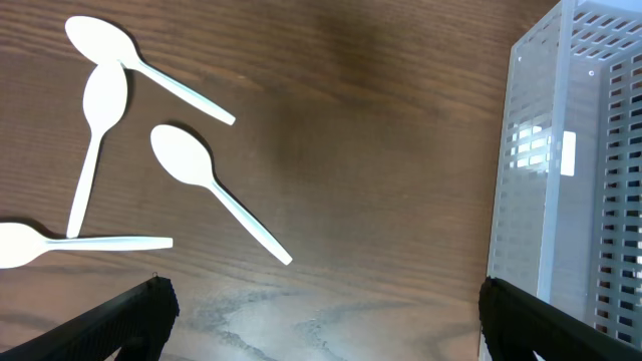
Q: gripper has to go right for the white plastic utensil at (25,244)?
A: No
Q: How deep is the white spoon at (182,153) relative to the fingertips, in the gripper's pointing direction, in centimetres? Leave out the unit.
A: 20.6
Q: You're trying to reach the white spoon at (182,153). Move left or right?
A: left
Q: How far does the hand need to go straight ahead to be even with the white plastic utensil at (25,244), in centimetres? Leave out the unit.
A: 15.4
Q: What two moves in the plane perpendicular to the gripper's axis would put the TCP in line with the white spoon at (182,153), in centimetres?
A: 12.9 left, 3.6 down
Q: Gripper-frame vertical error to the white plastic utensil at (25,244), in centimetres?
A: 9.9 down
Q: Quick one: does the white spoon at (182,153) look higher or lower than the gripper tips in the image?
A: Higher
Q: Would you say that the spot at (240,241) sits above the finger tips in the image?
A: Yes
